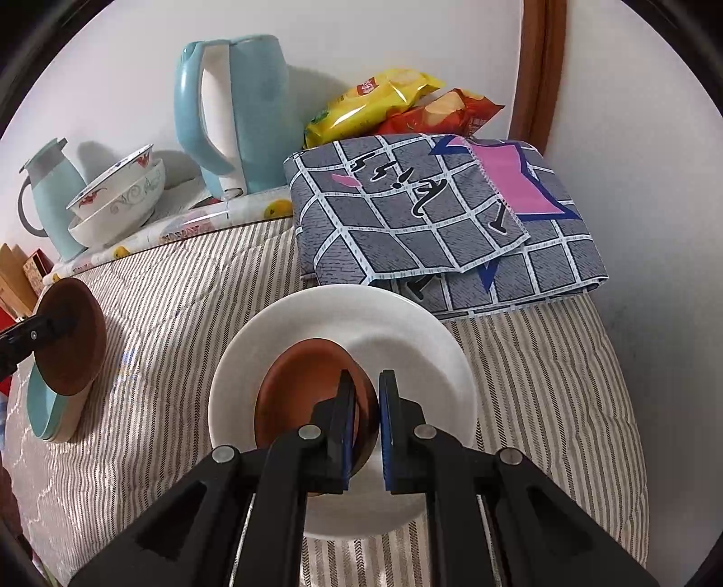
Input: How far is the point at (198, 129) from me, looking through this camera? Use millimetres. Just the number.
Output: 172
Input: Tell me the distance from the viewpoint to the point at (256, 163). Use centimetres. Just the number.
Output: 26.1
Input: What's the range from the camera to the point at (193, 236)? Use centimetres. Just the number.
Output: 27.4
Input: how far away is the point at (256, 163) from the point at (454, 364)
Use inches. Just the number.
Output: 11.1
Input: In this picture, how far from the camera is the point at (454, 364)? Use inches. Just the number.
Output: 4.9
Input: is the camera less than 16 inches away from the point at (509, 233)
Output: Yes
